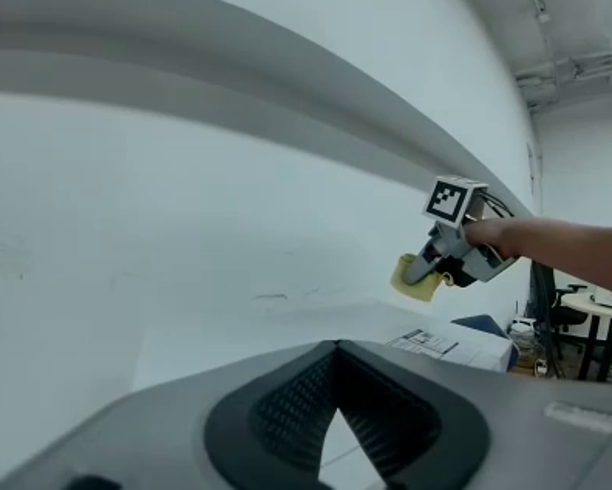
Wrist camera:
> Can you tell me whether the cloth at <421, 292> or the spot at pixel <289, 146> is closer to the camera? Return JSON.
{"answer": "cloth at <421, 292>"}
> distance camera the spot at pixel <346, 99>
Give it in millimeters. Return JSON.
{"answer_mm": 532}
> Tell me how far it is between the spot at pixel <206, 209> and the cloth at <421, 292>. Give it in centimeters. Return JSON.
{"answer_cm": 42}
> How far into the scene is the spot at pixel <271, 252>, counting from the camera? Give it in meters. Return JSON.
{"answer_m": 0.51}
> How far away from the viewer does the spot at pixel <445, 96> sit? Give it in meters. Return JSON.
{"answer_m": 0.63}
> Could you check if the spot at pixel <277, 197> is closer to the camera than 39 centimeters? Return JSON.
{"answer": false}
